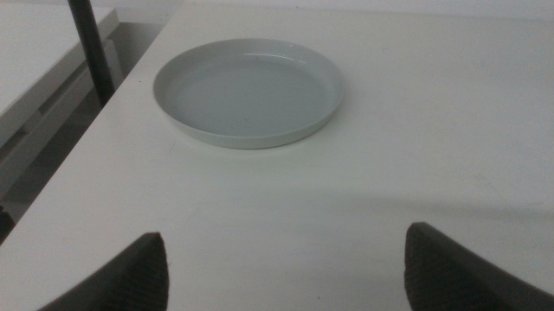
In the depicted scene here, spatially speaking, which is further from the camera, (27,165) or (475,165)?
(27,165)

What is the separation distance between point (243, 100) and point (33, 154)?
243mm

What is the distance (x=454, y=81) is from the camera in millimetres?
420

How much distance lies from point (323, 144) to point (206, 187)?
0.351ft

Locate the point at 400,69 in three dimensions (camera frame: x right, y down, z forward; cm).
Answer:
(13.4, -9.9, 44.2)

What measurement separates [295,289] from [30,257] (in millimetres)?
169

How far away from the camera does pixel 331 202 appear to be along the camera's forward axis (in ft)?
0.94

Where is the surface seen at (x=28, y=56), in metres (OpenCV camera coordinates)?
(-0.300, -0.121, 0.468)

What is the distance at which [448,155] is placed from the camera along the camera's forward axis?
32.6 cm

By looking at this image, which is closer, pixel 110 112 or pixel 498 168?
pixel 498 168

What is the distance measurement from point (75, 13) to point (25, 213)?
0.20m

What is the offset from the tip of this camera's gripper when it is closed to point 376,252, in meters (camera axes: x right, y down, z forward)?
(0.058, 0.033, 0.134)

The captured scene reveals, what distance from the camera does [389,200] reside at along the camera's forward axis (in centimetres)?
28.7

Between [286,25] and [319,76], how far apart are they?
16.2 cm

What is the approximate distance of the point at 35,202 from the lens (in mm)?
286

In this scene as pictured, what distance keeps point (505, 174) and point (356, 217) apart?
0.424 feet

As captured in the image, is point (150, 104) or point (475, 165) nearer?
point (475, 165)

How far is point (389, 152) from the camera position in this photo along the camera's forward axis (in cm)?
33.1

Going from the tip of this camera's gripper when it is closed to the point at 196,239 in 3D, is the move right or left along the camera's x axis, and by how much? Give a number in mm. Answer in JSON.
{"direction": "left", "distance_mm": 60}

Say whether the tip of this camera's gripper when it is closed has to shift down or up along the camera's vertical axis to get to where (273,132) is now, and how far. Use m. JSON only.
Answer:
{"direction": "up", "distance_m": 0.051}

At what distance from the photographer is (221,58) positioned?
1.468 ft

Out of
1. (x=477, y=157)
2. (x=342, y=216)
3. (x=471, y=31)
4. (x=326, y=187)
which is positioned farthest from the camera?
(x=471, y=31)

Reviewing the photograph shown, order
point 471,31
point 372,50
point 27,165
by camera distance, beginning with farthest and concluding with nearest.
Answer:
point 471,31 → point 372,50 → point 27,165

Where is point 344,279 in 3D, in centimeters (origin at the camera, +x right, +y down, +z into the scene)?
(3.8, 7.4, 23.8)

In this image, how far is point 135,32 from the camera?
0.64 meters

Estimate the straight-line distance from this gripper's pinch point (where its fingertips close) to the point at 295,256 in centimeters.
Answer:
13.7

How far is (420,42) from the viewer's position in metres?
0.50
